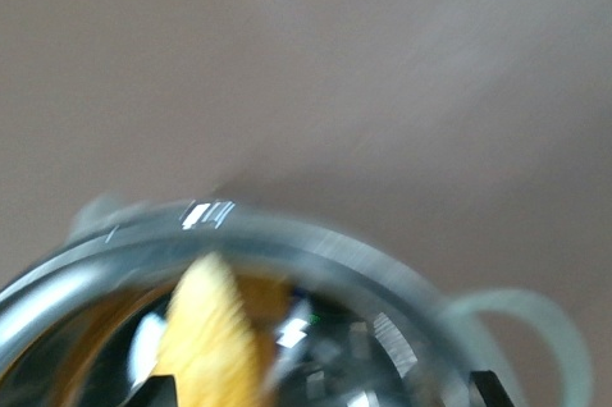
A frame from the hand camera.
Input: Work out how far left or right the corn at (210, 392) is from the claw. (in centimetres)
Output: left by 4.8
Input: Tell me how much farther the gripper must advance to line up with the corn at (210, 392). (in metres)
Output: 0.029
